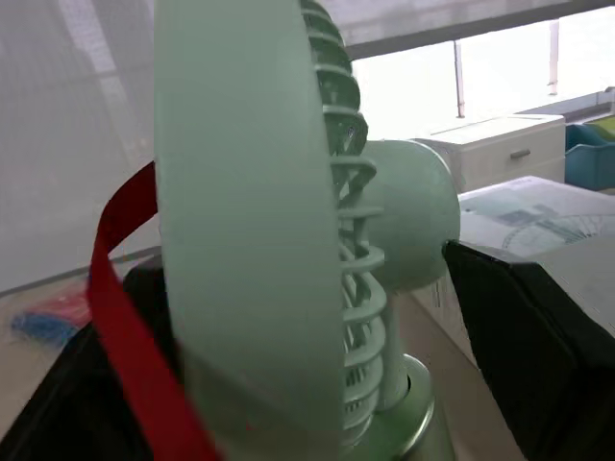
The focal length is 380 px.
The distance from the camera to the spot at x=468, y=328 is 9 centimeters.
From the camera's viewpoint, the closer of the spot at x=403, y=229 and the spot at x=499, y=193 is the spot at x=403, y=229.
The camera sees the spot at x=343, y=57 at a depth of 8 centimeters.
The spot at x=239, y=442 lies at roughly 6 centimeters from the camera.
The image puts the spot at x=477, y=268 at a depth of 8 centimeters.
